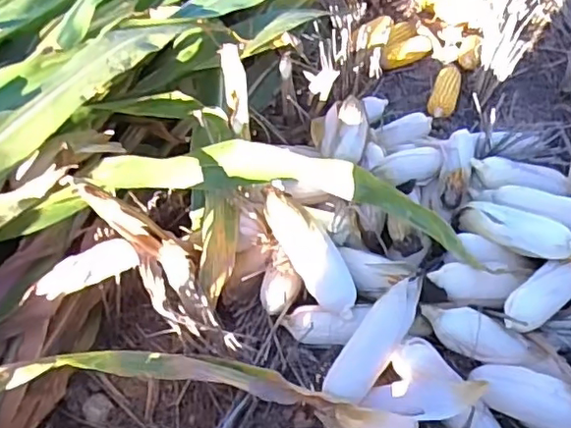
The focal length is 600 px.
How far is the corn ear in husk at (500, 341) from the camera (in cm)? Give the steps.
Opposite edges: (420, 312), (560, 370)
True span ≈ 21.1 cm
Apparent span = √((560 − 420)² + (370 − 312)²) = 152 px
Depth = focal length × true span / apparent span = 600 × 21.1 / 152 = 83.3 cm
